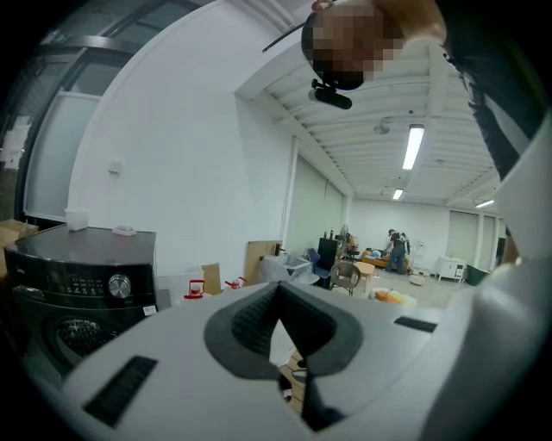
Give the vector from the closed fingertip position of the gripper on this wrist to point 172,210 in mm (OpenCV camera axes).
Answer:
(-806, -123, 735)

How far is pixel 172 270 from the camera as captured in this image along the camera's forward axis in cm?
85.6

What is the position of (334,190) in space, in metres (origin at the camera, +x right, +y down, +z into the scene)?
(1.699, -0.865, 3.666)

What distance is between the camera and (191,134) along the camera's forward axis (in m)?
0.840

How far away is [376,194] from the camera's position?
4.149m

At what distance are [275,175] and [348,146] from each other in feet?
5.140

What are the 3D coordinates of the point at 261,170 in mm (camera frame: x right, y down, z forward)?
(-177, -563, 1445)

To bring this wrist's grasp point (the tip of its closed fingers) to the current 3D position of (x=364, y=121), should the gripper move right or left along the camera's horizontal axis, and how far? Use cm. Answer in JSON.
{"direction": "right", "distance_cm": 116.1}

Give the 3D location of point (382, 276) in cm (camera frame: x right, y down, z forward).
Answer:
(294.6, 160.8, 289.8)

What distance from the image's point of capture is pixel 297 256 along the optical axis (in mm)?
2433

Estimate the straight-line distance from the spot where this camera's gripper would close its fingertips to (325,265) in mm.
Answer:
2543

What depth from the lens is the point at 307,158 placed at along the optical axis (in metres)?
2.262

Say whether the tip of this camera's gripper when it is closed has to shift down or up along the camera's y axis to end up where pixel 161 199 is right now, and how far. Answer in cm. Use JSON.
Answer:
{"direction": "up", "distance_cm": 20.4}

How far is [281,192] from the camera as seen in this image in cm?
174.6

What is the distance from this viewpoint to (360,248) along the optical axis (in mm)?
4522

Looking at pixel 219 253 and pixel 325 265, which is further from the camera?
pixel 325 265

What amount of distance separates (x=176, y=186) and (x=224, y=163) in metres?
0.474

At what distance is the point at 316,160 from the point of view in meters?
2.337

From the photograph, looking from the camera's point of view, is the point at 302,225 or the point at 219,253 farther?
the point at 302,225

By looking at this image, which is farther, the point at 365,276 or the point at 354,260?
the point at 354,260

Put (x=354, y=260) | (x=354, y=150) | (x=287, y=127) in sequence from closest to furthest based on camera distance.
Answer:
(x=287, y=127), (x=354, y=150), (x=354, y=260)

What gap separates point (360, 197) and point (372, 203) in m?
0.497

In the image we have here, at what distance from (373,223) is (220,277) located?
5.242m

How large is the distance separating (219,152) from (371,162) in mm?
2858

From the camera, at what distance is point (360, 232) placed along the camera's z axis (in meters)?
4.549

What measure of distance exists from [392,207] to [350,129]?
3.987m

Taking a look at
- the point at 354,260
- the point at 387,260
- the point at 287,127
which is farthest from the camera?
the point at 354,260
